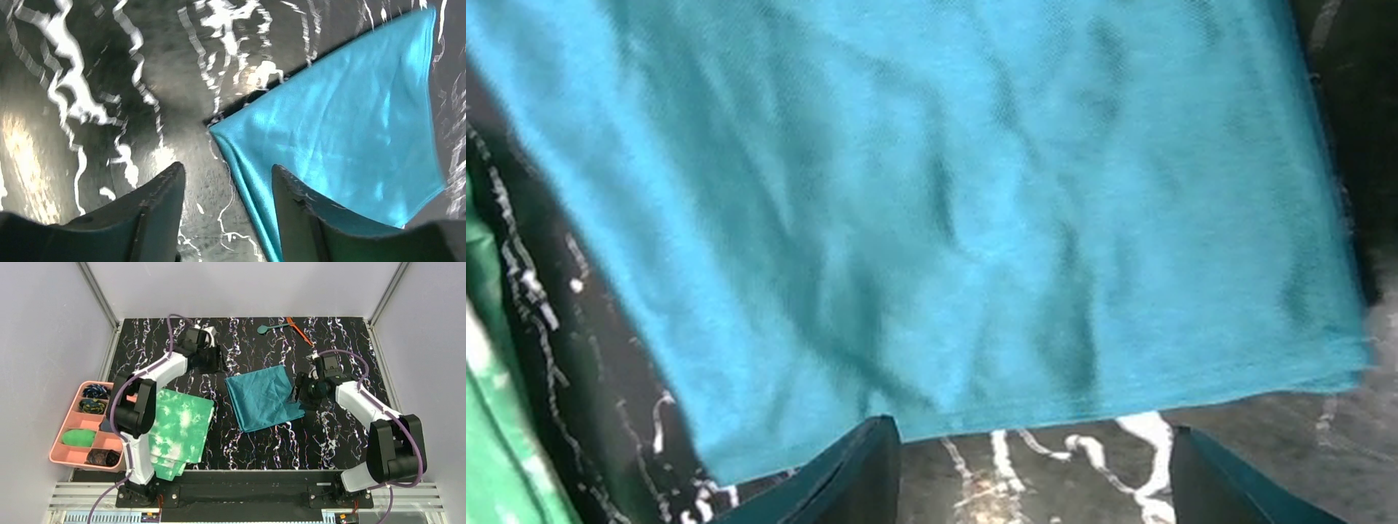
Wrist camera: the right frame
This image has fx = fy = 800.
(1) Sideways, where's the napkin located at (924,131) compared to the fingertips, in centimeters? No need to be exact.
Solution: left 3 centimeters
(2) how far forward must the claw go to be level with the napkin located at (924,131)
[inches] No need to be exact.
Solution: 4 inches
